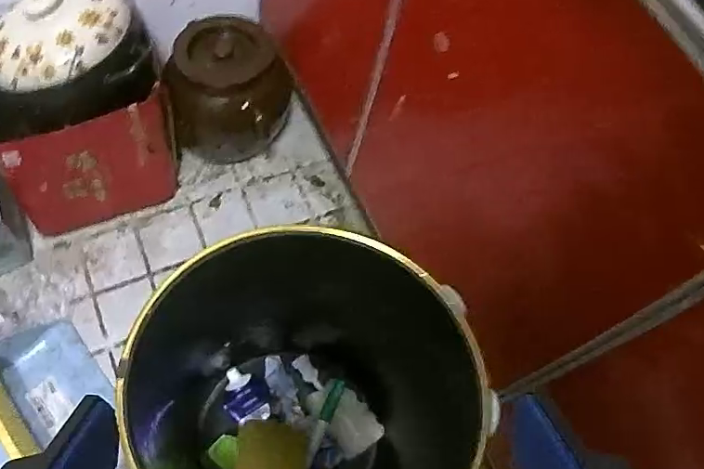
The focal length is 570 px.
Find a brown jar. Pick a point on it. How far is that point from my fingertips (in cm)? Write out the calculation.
Where the fingertips would meet: at (308, 397), depth ≈ 13.1 cm
Brown jar: at (228, 95), depth ≈ 84.3 cm
Ahead = object depth − fingertip depth = 84.3 − 13.1 = 71.2 cm
Right of the fingertips ≈ -12.2 cm
Down from the fingertips ≈ -26.7 cm
Straight-line distance = √(ahead² + right² + down²) = √(71.2² + (-12.2)² + (-26.7)²) = 77.0 cm
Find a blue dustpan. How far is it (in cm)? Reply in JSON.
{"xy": [29, 380], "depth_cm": 77.8}
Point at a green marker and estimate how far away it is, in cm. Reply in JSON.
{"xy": [328, 408], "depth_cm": 55.1}
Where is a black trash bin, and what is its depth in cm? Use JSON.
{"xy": [400, 313], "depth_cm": 45.4}
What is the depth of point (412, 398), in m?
0.502
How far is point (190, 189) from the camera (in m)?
0.978
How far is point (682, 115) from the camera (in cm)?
28.4
